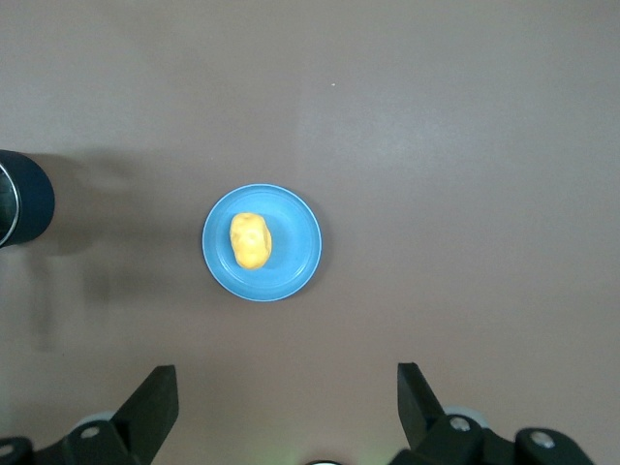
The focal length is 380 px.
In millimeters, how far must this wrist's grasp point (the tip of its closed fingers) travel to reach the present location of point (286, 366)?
549

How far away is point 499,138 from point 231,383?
2.076 feet

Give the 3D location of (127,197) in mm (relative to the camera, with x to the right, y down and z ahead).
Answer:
(-319, -64, 643)

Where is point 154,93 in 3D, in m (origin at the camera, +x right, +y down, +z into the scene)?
(-0.260, -0.232, 0.614)

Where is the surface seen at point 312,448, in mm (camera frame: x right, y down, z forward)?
(0, 405, 704)

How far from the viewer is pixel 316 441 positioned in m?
0.702

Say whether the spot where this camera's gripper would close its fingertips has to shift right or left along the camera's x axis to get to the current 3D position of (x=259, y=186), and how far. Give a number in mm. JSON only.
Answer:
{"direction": "left", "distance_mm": 77}

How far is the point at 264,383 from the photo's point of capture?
0.686 meters

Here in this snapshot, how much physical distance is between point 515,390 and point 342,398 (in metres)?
0.315

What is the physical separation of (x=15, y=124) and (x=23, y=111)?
0.088 feet

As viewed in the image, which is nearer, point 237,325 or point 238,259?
point 238,259

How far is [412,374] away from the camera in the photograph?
13.5cm

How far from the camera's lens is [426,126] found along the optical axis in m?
0.609

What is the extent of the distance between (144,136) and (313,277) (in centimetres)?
37.2

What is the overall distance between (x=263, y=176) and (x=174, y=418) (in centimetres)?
50.9

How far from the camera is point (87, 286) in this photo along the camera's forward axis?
2.198 feet

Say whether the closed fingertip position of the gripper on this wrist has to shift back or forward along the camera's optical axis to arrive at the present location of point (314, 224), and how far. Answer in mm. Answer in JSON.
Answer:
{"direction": "forward", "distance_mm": 460}

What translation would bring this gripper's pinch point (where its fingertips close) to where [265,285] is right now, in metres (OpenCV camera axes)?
(-0.069, 0.028, 0.480)

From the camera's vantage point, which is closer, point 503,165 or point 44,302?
point 503,165

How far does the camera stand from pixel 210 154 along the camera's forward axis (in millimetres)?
627

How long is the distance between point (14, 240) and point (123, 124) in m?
0.256

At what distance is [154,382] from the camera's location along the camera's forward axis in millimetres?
132

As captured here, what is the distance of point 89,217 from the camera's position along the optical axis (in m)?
0.650

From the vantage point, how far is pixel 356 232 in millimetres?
639

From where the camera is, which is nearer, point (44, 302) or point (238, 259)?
point (238, 259)
